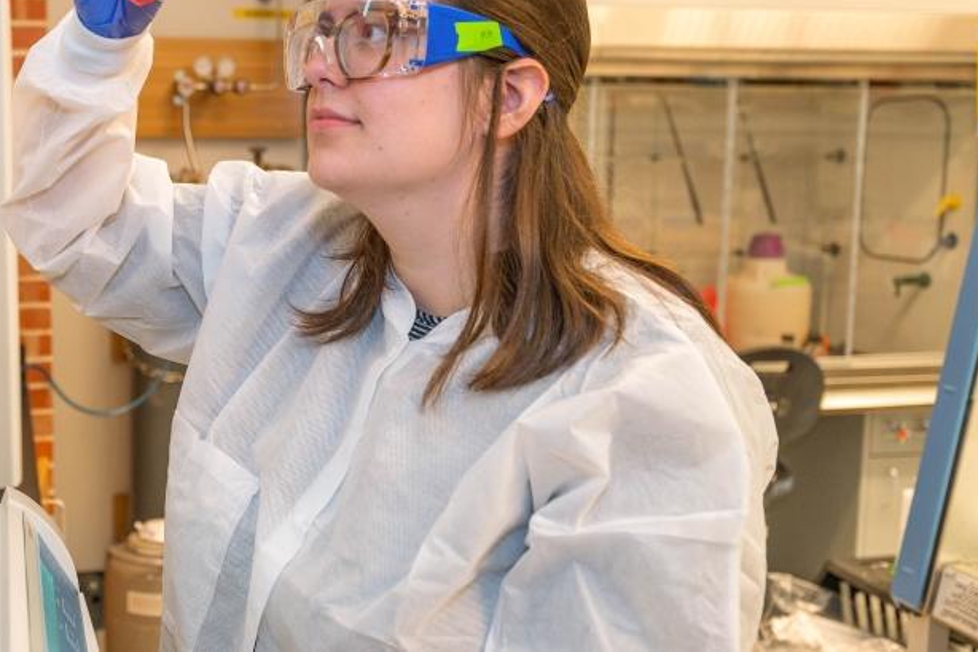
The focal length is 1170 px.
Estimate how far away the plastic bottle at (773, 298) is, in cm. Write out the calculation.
Opposite edges: (768, 231), (768, 346)
Real size: about 27.6 cm
Apparent size = 346 - 231 = 115 px
Depth = focal length * real size / apparent size = 1170 * 27.6 / 115 = 280.8 cm
